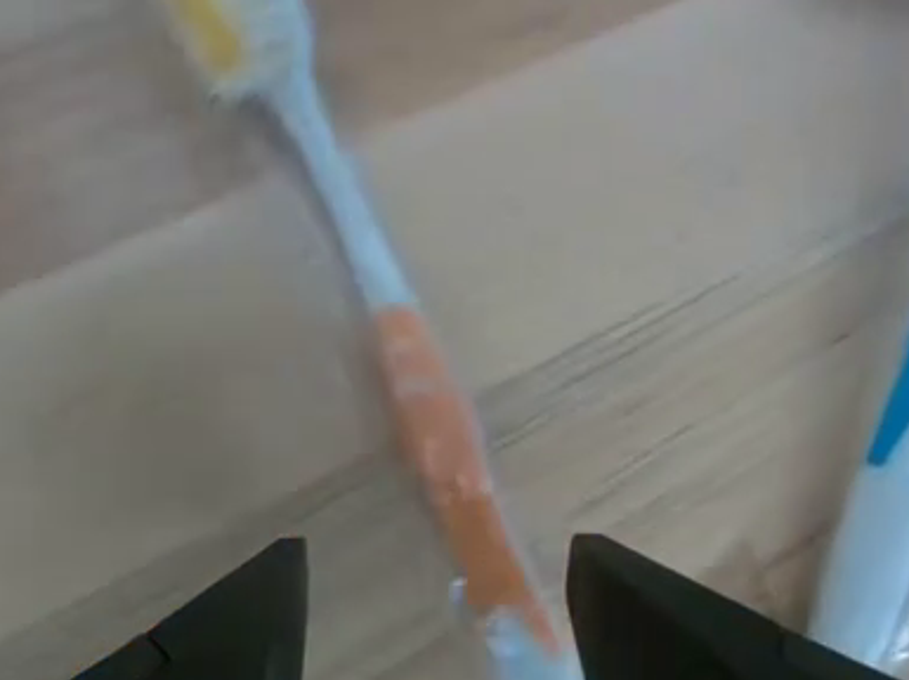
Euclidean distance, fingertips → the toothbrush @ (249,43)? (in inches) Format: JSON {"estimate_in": 3.1}
